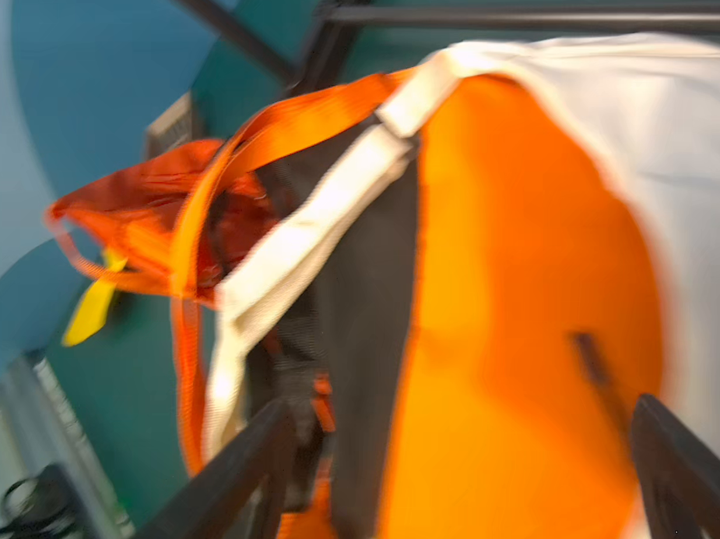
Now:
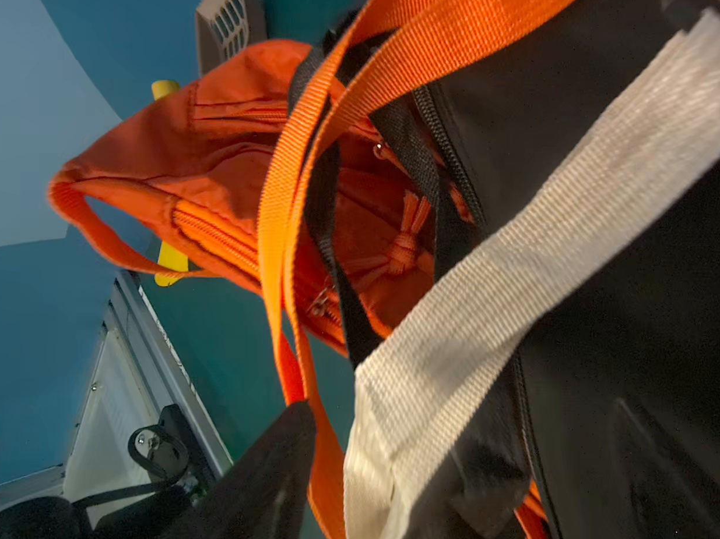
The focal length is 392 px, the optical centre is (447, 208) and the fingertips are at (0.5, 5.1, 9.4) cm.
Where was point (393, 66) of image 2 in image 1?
[261, 147]
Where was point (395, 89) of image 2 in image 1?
[263, 160]
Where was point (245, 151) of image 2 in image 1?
[173, 201]
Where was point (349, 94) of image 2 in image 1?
[236, 159]
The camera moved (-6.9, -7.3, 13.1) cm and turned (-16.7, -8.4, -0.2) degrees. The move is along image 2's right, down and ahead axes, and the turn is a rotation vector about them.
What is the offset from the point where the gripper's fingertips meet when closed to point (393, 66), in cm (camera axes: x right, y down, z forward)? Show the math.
Match in image 1: (261, 147)
Lens distortion: small
Corrected for the turn = (261, 147) rotated by (16.7, 8.4, 0.2) degrees = (315, 28)
Shift in x = 315 - 393 = -78 px
Pixels from centre = 315 - 447 = -132 px
Depth = (focal length * move right - pixels from centre * move ahead) / shift = (392 * (-6.9) - (-132) * 13.1) / (-78) = (-2704.8 - (-1729.2)) / (-78) = -975.6 / (-78) = 12.5 cm
Right of the camera: about -1.7 cm
Down from the camera: about -4.2 cm
From the fingertips = (right, down, depth) - fingertips = (-1.7, -4.2, 12.5) - (0.5, 5.1, 9.4) = (-2.2, -9.3, 3.1) cm
If I closed now, would that point be between the fingertips? no
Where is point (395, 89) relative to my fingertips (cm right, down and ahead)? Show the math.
Match in image 1: (263, 160)
Lens distortion: small
Corrected for the turn = (263, 160) rotated by (16.7, 8.4, 0.2) degrees = (318, 42)
Shift in x = 318 - 395 = -77 px
Pixels from centre = 318 - 447 = -129 px
Depth = (focal length * move right - pixels from centre * move ahead) / shift = (392 * (-6.9) - (-129) * 13.1) / (-77) = (-2704.8 - (-1689.9)) / (-77) = -1014.9 / (-77) = 13.2 cm
Right of the camera: about -1.7 cm
Down from the camera: about -3.7 cm
From the fingertips = (right, down, depth) - fingertips = (-1.7, -3.7, 13.2) - (0.5, 5.1, 9.4) = (-2.2, -8.8, 3.8) cm
If I closed now, would that point be between the fingertips? no
